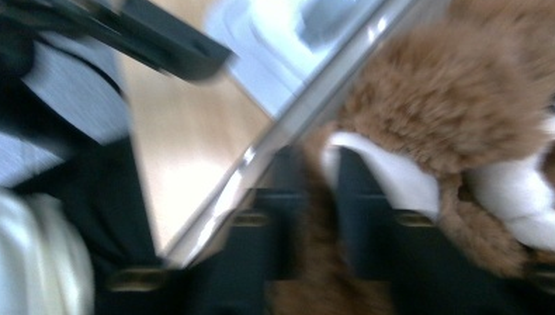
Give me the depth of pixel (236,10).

approximately 27.3 centimeters

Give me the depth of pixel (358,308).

approximately 8.8 centimeters

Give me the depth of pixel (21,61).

approximately 29.1 centimeters

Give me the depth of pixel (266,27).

approximately 26.6 centimeters

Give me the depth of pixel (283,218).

approximately 7.7 centimeters

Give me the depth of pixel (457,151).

approximately 9.6 centimeters

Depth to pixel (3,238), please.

approximately 25.3 centimeters

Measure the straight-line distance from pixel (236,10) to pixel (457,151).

approximately 23.9 centimeters

